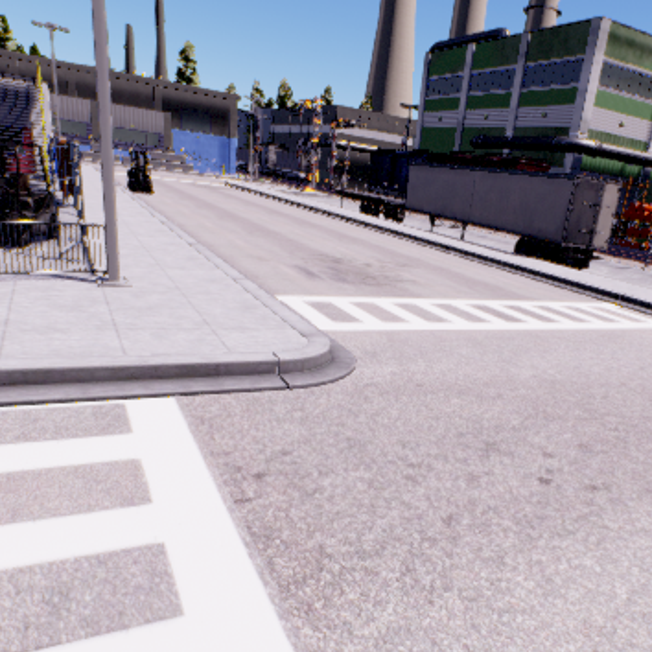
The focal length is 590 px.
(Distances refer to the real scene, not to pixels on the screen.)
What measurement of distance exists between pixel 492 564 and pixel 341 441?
7.86 ft

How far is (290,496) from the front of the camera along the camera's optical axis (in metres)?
5.06

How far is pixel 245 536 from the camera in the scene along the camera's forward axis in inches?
175

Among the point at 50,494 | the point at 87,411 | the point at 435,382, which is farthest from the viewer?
the point at 435,382

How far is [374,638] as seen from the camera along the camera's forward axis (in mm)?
3421

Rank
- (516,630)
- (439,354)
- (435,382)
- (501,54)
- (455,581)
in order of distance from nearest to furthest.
1. (516,630)
2. (455,581)
3. (435,382)
4. (439,354)
5. (501,54)

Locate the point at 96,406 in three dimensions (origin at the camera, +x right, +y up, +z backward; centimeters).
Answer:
(-239, -91, -674)

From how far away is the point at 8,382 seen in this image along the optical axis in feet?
22.7

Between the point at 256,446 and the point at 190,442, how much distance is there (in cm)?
63

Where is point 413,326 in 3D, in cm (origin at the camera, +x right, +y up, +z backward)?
(178, -5, -1168)

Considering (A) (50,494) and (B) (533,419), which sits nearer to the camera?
(A) (50,494)

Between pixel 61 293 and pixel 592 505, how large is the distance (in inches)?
347

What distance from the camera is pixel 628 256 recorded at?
29688 mm

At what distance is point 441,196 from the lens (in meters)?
34.3

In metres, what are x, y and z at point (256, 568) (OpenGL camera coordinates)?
(-0.48, -1.71, -4.08)

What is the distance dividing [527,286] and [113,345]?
46.6 feet

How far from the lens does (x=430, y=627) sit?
3.52 m

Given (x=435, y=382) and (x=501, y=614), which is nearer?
(x=501, y=614)

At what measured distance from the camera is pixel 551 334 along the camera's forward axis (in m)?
12.2

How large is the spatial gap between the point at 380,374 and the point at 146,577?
200 inches

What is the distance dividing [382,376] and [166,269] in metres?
6.74

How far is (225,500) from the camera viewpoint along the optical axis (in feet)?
16.3

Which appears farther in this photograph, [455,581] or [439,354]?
[439,354]
